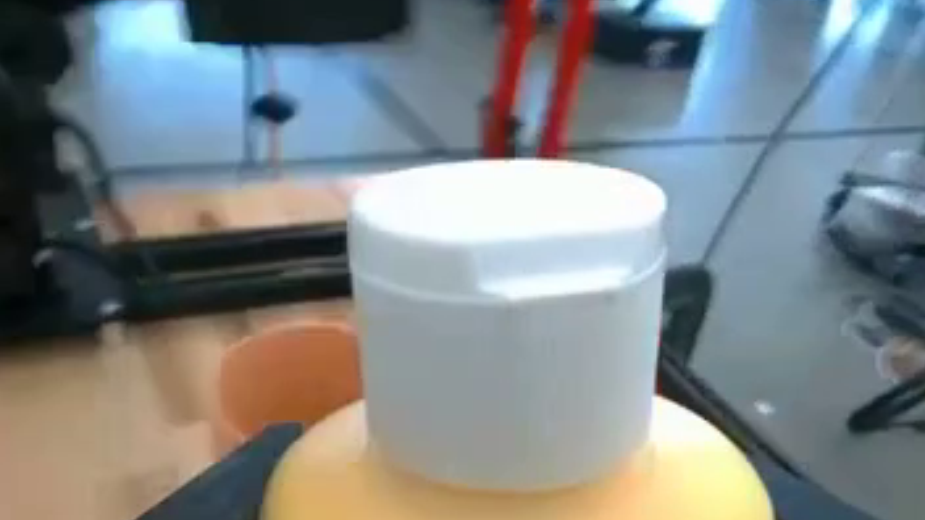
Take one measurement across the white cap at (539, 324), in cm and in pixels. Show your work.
Real size ≈ 2.6 cm
Endpoints: (358, 324), (660, 324)
Size in pixels = 660 - 358 = 302 px
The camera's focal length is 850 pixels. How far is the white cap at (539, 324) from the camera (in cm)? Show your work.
Distance from the camera = focal length * real size / size in pixels = 850 * 2.6 / 302 = 7.3 cm
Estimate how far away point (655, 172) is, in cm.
304.0
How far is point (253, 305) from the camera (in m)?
0.56
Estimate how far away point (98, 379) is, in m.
0.48
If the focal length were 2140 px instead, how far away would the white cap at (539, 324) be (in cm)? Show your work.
Distance from the camera = focal length * real size / size in pixels = 2140 * 2.6 / 302 = 18.4 cm
